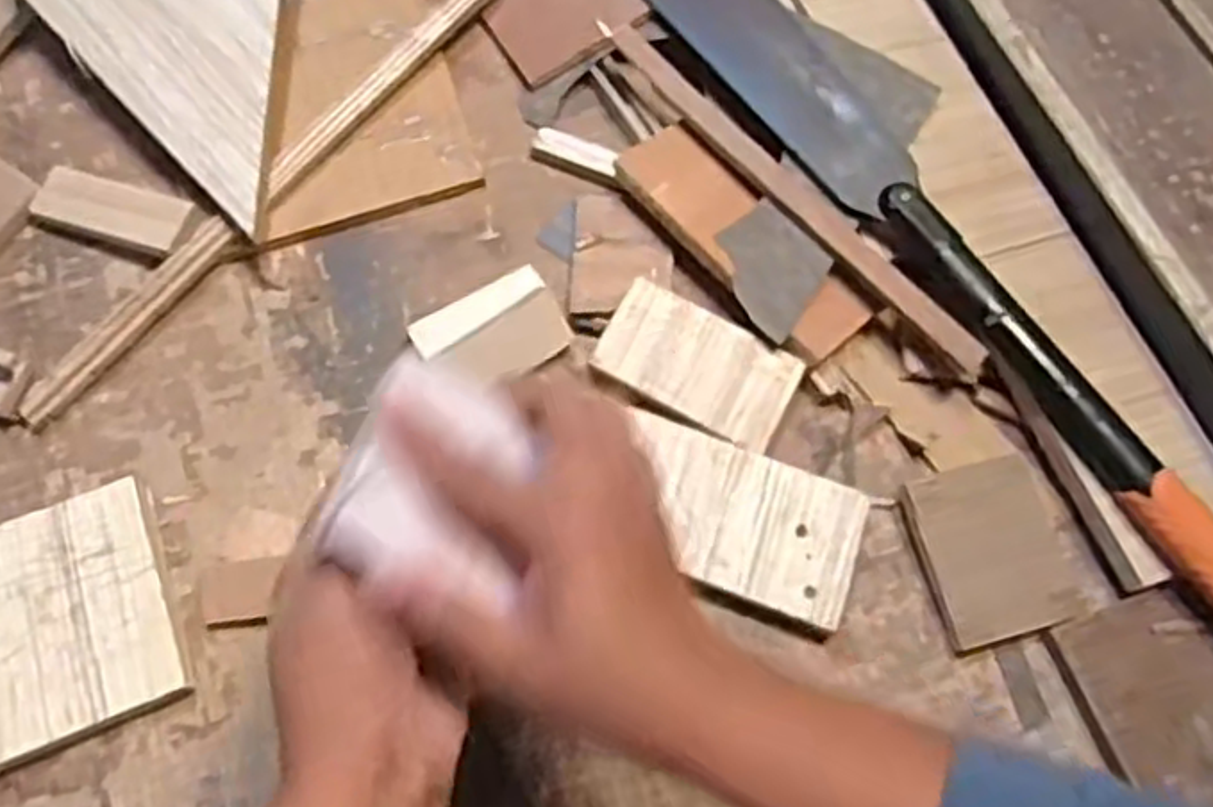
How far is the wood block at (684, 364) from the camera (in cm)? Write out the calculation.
Edge pixels: (610, 320), (785, 413)
True size ≈ 11.2 cm
Apparent size = √((785 - 610)² + (413 - 320)²) = 198 px
Focal length ≈ 1070 px
Depth = focal length × true size / apparent size = 1070 × 11.2 / 198 = 60.5 cm
